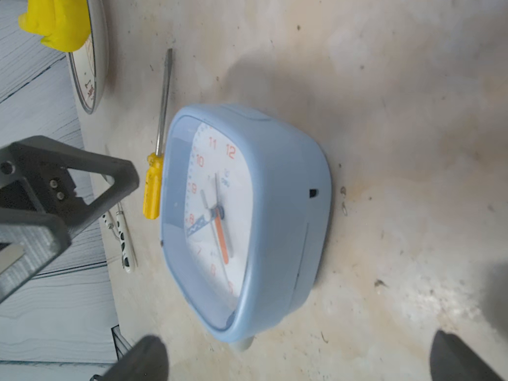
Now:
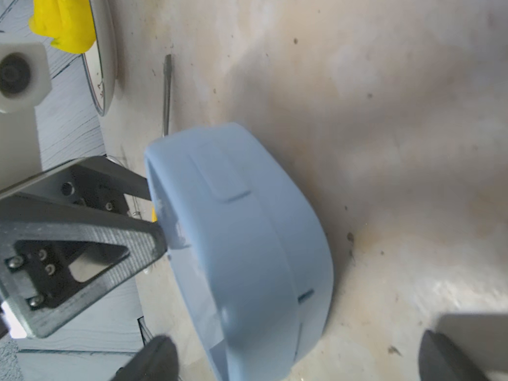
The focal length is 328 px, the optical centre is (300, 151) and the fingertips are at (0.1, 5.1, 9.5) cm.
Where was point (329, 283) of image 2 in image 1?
[325, 228]
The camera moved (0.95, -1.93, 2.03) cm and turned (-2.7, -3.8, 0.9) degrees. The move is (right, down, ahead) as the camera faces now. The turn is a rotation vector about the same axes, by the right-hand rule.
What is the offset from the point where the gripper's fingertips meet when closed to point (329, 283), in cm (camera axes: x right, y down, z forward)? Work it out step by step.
Same point in image 1: (325, 228)
Lens distortion: small
Corrected for the turn = (325, 228) rotated by (2.7, 3.8, -0.9) degrees = (348, 212)
Parallax in y = 212 - 283 = -71 px
Pixels from centre = 212 - 151 = 61 px
Depth = (focal length · move down - pixels from centre · move ahead) / parallax = (328 · (-1.93) - 61 · 2.03) / (-71) = (-633.04 - 123.83) / (-71) = -756.87 / (-71) = 10.7 cm
Right of the camera ≈ 1.0 cm
Down from the camera ≈ 4.0 cm
From the fingertips = (right, down, depth) - fingertips = (1.0, 4.0, 10.7) - (0.1, 5.1, 9.5) = (0.9, -1.1, 1.2) cm
Would the fingertips close on that exact spot? no
